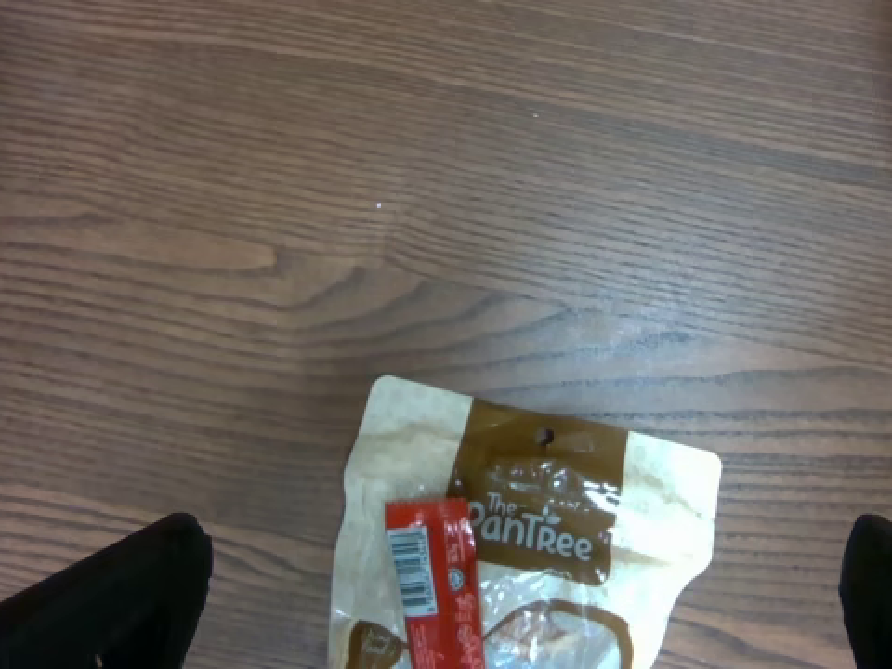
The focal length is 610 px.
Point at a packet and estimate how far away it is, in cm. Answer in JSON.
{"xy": [586, 493], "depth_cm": 24.6}
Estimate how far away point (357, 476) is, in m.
0.252
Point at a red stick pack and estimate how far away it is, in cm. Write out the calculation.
Position in the image: (430, 536)
Endpoints: (400, 588), (475, 582)
Span in the image = sqrt((475 - 400)**2 + (588 - 582)**2) = 75 px
Actual span ~ 2.9 cm
Distance from the camera = focal length * actual span / span in the image = 610 * 2.9 / 75 = 23.6 cm
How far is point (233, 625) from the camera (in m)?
0.256
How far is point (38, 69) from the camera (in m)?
0.267
